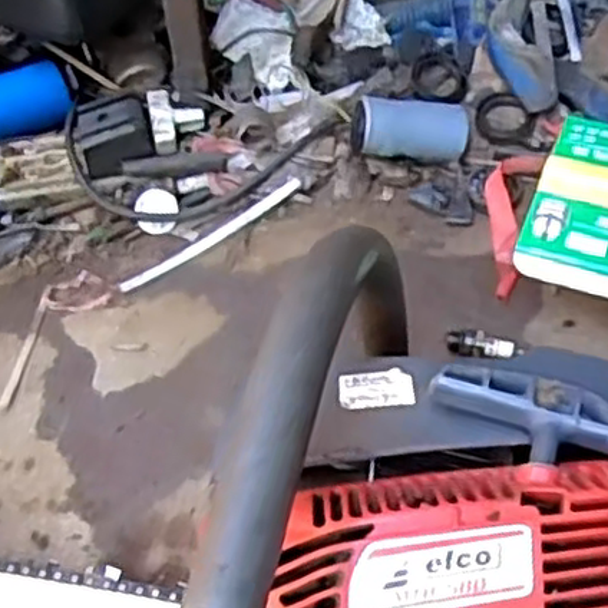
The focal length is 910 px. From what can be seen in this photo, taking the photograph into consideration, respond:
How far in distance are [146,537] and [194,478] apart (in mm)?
44

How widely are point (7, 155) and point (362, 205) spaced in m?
0.251

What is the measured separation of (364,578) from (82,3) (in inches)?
17.29

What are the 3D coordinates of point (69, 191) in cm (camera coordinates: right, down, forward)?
(-16.2, -7.7, 63.2)

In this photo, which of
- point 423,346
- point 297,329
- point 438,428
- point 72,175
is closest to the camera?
point 297,329

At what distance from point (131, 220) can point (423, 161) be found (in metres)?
0.206

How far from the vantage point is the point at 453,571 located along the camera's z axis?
12.10 inches

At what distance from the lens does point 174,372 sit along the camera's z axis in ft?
1.863

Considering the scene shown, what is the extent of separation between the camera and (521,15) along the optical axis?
69.1 centimetres

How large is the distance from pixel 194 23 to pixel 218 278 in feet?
0.545

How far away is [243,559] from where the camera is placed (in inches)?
10.54

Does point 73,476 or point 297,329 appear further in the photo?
point 73,476

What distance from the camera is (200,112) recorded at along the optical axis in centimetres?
65.0

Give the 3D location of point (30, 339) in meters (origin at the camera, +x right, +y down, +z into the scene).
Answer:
(-0.175, 0.023, 0.582)

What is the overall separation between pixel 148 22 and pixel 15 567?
0.401m

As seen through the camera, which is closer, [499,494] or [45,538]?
[499,494]

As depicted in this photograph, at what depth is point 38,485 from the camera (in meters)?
0.521

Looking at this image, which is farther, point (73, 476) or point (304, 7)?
point (304, 7)

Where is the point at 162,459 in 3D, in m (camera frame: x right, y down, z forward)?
(-0.083, 0.091, 0.531)

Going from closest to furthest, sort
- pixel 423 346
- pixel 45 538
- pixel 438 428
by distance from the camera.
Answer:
pixel 438 428, pixel 45 538, pixel 423 346

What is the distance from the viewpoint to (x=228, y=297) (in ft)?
1.965

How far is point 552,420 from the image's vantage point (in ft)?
1.177

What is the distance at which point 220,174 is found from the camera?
0.644 meters
